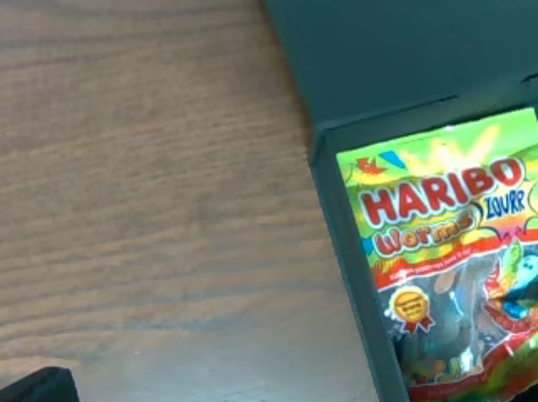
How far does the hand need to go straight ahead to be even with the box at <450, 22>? ~25.9 cm
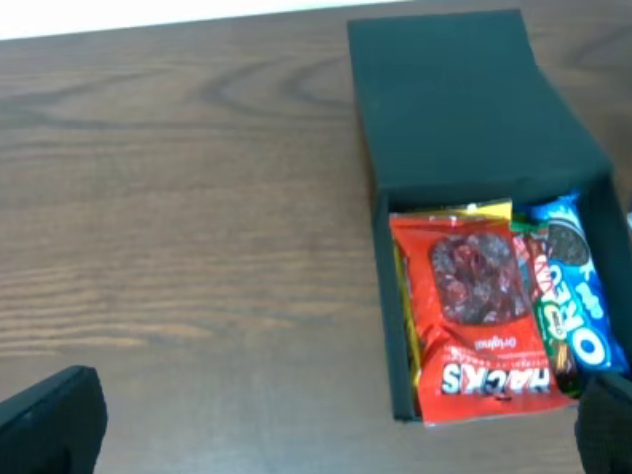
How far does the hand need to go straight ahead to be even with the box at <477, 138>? ~37.7 cm
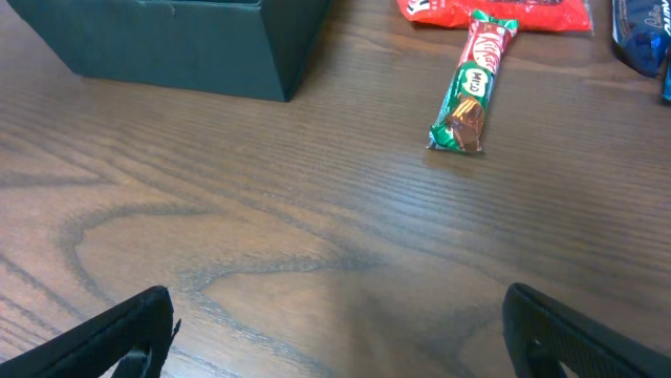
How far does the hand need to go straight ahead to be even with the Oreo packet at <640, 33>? ~19.3 cm
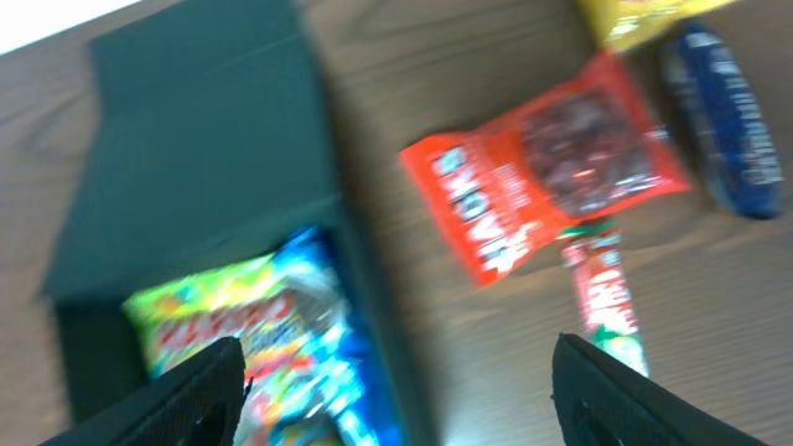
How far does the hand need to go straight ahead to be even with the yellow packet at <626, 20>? ~24.3 cm
